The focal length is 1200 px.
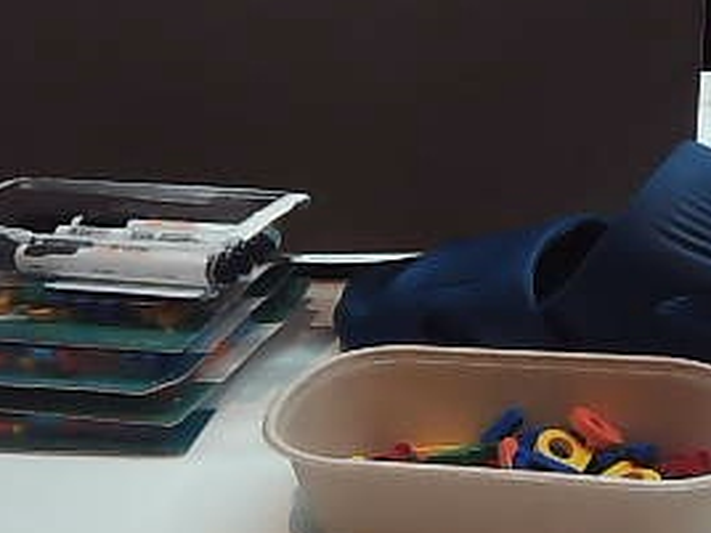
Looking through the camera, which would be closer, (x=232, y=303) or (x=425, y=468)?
(x=425, y=468)

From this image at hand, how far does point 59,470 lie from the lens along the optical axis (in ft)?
1.785

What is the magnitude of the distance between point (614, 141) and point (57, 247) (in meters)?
0.315

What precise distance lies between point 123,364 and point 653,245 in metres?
0.248

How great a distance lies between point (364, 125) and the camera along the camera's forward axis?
722mm

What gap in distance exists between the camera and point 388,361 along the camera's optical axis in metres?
0.522

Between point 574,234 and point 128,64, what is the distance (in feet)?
0.955

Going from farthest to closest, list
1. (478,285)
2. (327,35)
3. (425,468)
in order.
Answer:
(327,35) > (478,285) > (425,468)

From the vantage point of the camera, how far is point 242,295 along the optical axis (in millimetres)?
625

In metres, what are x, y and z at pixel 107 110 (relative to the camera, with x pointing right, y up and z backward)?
(-0.144, 0.090, -0.741)

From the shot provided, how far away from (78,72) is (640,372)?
0.399m

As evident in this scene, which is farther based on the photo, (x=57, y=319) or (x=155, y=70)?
(x=155, y=70)

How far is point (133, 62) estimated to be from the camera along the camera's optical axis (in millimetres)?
730

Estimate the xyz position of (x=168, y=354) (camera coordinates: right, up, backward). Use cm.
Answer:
(-8.5, -4.1, -56.4)

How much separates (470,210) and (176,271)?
0.697 ft

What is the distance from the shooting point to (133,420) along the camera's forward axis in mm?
556

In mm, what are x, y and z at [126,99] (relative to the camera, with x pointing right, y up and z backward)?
(-132, 96, -737)

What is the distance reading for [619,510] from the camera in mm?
404

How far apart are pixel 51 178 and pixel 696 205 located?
35.9cm

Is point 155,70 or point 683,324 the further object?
point 155,70

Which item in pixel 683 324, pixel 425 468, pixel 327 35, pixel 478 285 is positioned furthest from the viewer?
pixel 327 35

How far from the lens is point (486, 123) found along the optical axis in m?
0.710

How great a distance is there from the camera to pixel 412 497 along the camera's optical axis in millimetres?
425
